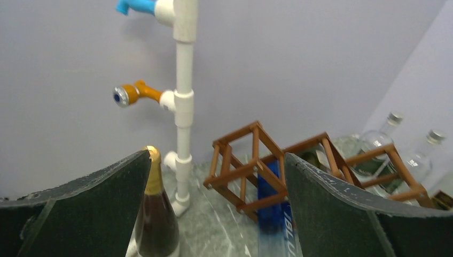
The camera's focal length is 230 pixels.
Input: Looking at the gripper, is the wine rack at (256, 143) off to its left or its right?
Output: right
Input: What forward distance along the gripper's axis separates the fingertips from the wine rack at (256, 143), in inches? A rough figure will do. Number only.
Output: 7
